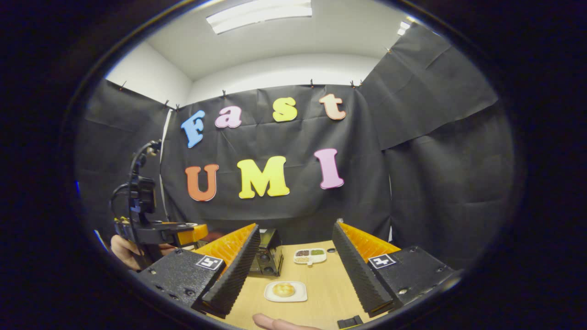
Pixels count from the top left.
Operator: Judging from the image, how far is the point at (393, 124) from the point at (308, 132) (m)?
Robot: 0.642 m
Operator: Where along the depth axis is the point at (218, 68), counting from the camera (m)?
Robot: 1.615 m
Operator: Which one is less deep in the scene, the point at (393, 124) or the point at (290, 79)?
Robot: the point at (393, 124)
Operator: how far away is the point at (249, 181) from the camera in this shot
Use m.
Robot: 1.001 m
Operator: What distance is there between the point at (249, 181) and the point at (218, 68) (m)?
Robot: 2.229 m
